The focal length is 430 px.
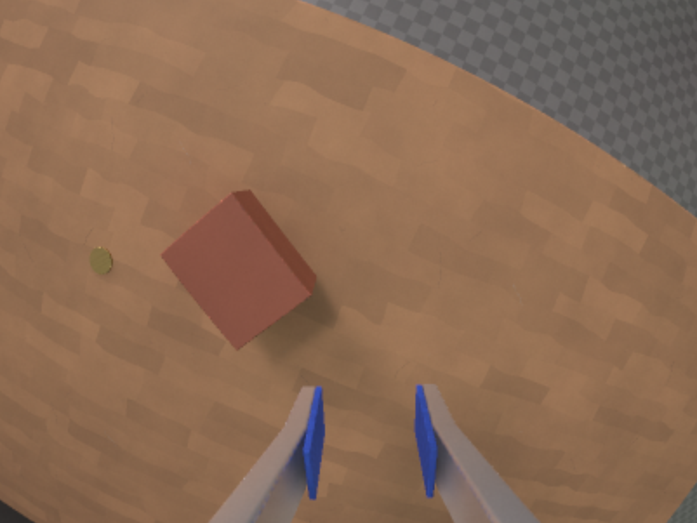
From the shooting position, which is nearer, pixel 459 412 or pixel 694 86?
pixel 459 412

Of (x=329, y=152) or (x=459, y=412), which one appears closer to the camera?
(x=329, y=152)

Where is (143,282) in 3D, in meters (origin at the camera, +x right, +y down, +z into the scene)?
(-0.134, 0.014, 0.260)

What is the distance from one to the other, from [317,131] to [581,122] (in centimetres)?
118.8

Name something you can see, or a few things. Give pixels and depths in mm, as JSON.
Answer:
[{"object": "coin", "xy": [101, 259], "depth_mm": 255}, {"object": "block", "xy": [240, 268], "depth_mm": 214}]

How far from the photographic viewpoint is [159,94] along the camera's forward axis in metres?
0.237

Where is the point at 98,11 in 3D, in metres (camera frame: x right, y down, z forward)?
(-0.172, -0.168, 0.224)

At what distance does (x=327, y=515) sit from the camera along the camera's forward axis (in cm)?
29.7

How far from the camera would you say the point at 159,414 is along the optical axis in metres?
0.279

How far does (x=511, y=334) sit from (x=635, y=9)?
1451 millimetres

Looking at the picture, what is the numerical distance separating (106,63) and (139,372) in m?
0.211

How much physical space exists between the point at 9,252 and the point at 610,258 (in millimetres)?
437

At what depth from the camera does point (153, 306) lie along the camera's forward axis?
263mm

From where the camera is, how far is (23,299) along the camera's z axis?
263mm

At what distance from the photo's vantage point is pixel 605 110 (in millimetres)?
1113

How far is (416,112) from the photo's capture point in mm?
241

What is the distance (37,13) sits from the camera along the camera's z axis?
0.726 feet
